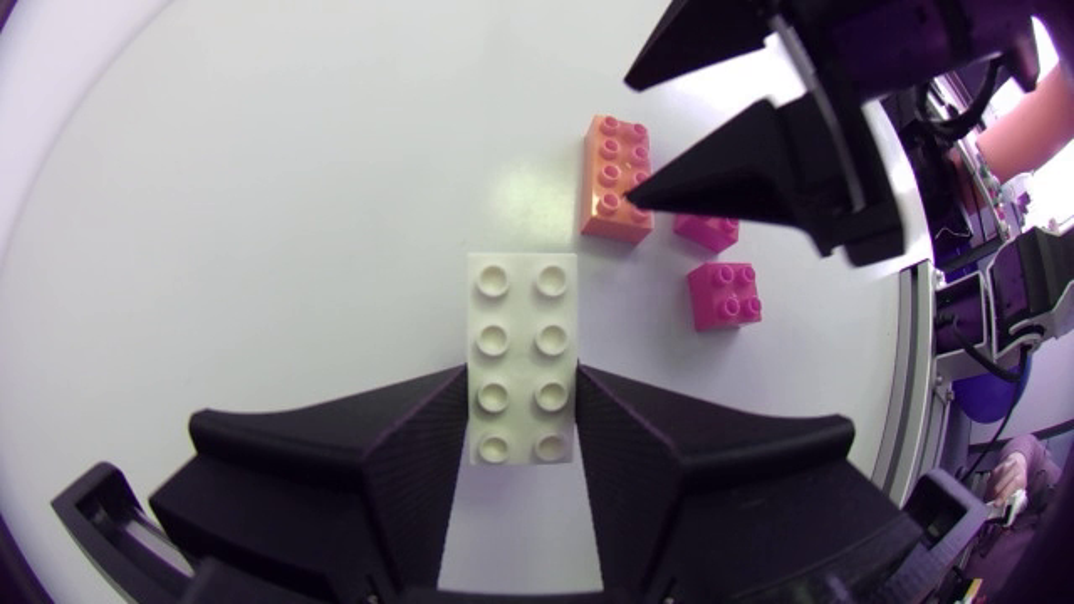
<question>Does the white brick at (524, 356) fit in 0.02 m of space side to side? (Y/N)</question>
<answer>N.</answer>
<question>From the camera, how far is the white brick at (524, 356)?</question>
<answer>~10.9 cm.</answer>
